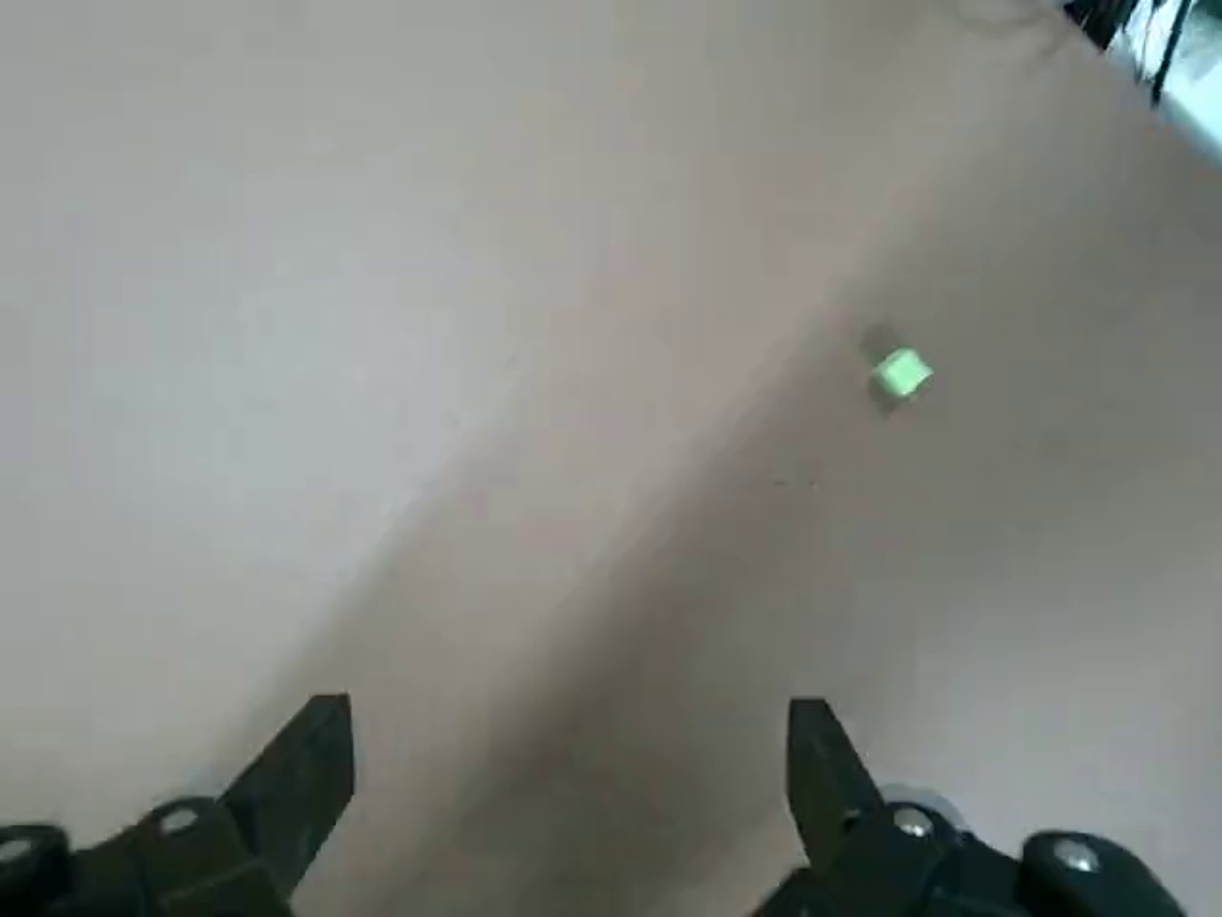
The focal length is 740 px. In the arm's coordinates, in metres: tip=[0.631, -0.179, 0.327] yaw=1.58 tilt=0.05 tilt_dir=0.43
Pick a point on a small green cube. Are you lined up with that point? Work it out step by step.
Small green cube: pixel (902, 373)
Going straight down, the gripper lands at: (600, 460)
Error right in the picture ≈ 0.187 m
Error up in the picture ≈ 0.056 m
Picture right, in the arm's axes = (cos(yaw), sin(yaw)) = (cos(1.58), sin(1.58)) = (-0.009, 1.000)
Picture up, in the arm's axes = (-sin(yaw), cos(yaw)) = (-1.000, -0.009)
Move = error right × picture right + error up × picture up = 0.187 × (-0.009, 1.000) + 0.056 × (-1.000, -0.009) = (-0.058, 0.186) m
New position = tip + move = (0.631, -0.179) + (-0.058, 0.186) = (0.573, 0.007) m
Distance to move = √((-0.058)² + 0.186²) = 0.195 m
Lined up (within 0.02 m)? 0.195 ≥ 0.02, so no
